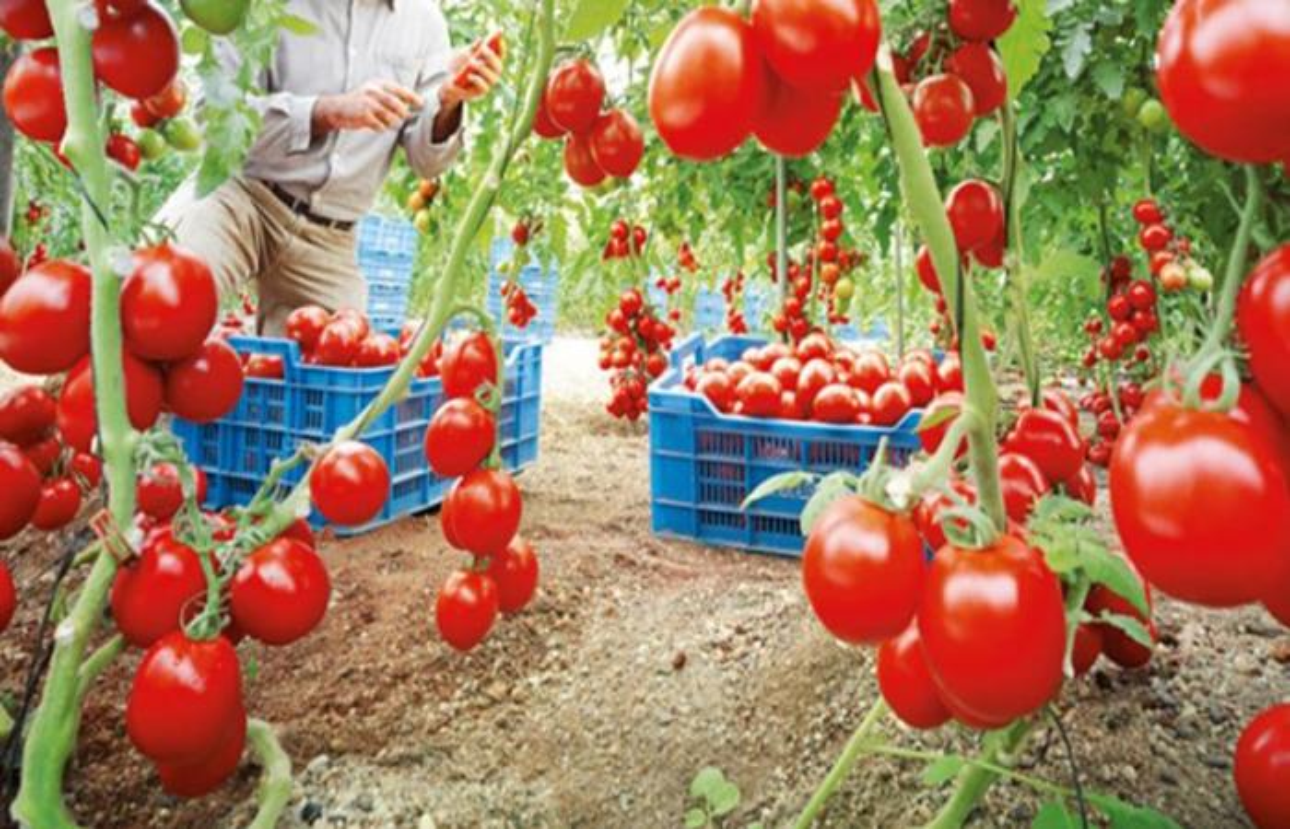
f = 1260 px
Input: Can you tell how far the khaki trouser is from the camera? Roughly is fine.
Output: Roughly 2.2 metres from the viewpoint.
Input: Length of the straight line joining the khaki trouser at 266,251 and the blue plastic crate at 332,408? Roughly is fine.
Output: Straight line: 0.4 metres.
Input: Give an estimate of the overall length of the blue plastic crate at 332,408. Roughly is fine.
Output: 0.6 metres or so.
